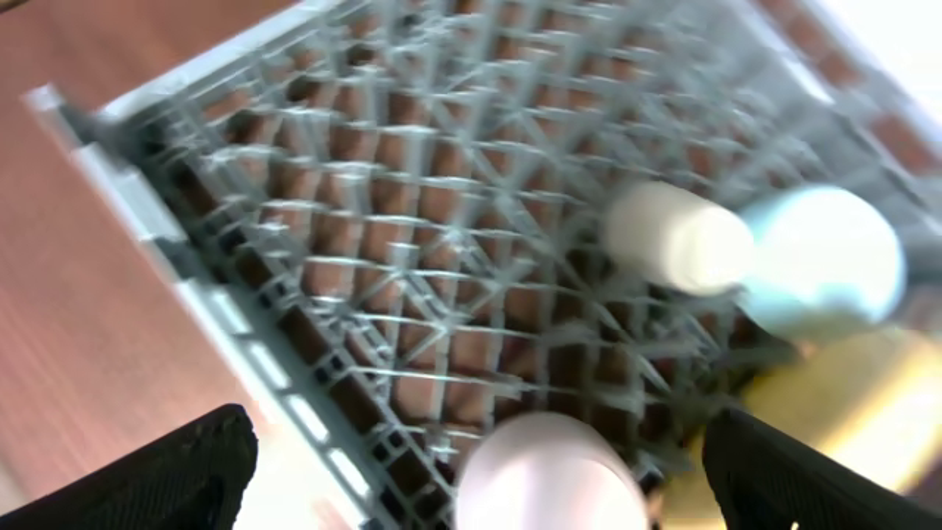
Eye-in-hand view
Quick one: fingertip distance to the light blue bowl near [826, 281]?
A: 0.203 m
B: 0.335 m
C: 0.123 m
B

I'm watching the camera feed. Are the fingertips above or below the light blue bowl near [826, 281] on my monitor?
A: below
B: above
A

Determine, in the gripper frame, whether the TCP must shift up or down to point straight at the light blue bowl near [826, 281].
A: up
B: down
B

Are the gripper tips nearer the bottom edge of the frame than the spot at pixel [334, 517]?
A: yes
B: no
B

